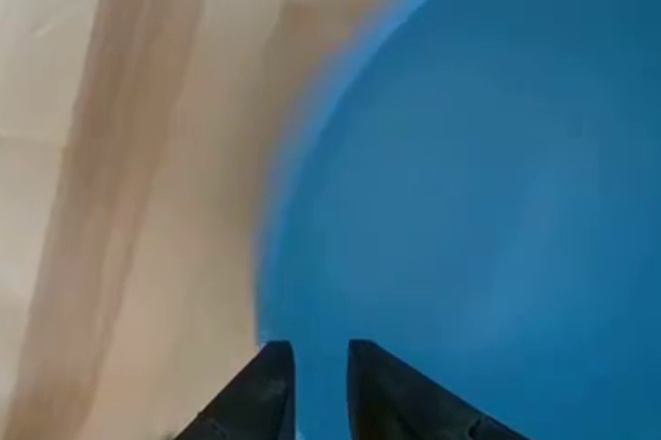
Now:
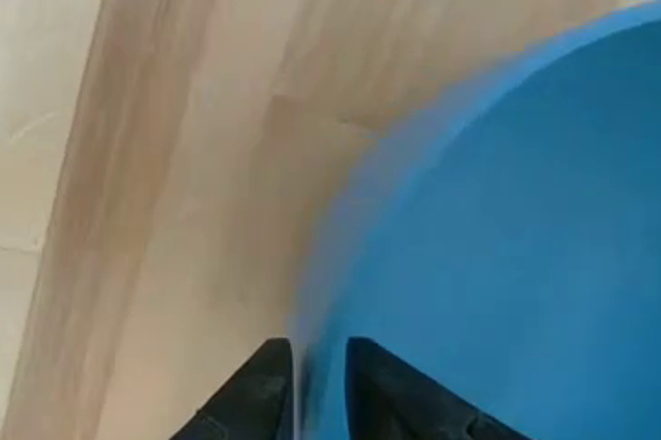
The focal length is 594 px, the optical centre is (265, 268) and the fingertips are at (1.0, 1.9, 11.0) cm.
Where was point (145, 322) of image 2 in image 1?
[162, 218]
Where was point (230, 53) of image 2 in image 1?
out of view
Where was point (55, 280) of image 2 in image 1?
[78, 174]
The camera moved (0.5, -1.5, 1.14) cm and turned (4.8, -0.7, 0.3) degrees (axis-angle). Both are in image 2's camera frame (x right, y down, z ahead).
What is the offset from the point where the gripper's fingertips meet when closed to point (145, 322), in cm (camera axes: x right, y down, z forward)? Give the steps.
In image 1: (162, 218)
Lens distortion: small
With the camera's turn undone = (162, 218) rotated by (-4.8, 0.7, -0.3) degrees = (170, 268)
Disparity in y = 268 - 322 = -54 px
Pixels from centre = 268 - 268 = 0 px
Depth = (focal length · move down - pixels from centre · move ahead) / disparity = (594 · (-1.5) - 0 · 1.14) / (-54) = (-891 - 0) / (-54) = -891 / (-54) = 16.5 cm
Right of the camera = (x - centre x) · depth / focal length = (145 - 265) · 16.5 / 594 = -3.3 cm
Down from the camera = (y - centre y) · depth / focal length = (322 - 268) · 16.5 / 594 = 1.5 cm
Offset = (right, down, depth) - fingertips = (-3.3, 1.5, 16.5) - (1.0, 1.9, 11.0) = (-4.3, -0.4, 5.5) cm
Between the fingers? no
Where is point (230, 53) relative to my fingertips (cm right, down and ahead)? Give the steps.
In image 1: out of view, so can't triangulate
Depth ≈ 15.1 cm
Right of the camera = (x - centre x) · depth / focal length = (230 - 265) · 15.1 / 594 = -0.9 cm
Down from the camera = (y - centre y) · depth / focal length = (53 - 268) · 15.1 / 594 = -5.5 cm
Offset = (right, down, depth) - fingertips = (-0.9, -5.5, 15.1) - (1.0, 1.9, 11.0) = (-1.9, -7.4, 4.1) cm
Between the fingers? no
